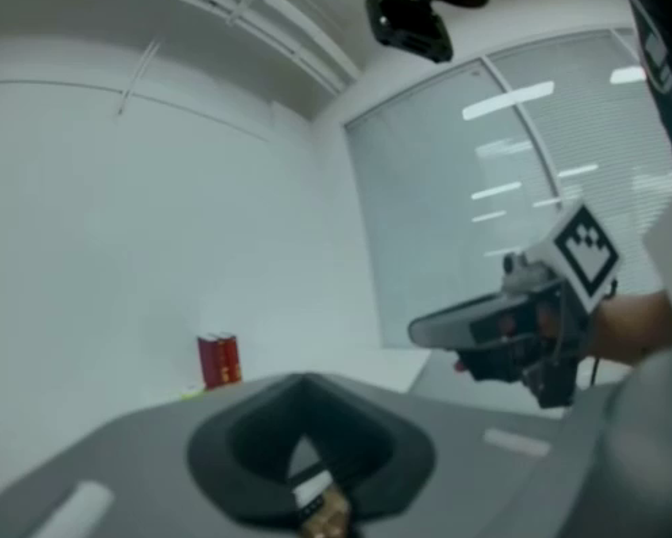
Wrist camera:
What's the range from the camera to the point at column 344, row 279? A rough figure will do.
1387 mm
What's the range from the camera to the point at column 473, row 233? A rough figure will do.
975 mm
What's the range from the camera to the point at column 392, row 365? A rough figure will do.
941 mm
What's the range from the camera to the point at column 416, row 191? A rough figure will do.
1146 mm
What's the range from the camera to the point at column 339, row 357? A rough figure will do.
1143 mm
What's the range from the camera to the point at column 167, row 224? A rough figure will do.
623 mm
Straight-line distance, the point at column 392, row 365 to the point at column 167, row 224? A rough figure will do.
1175 mm
How far is the point at column 378, row 222 from where the picture was taken? A rough figure will do.
1280 mm
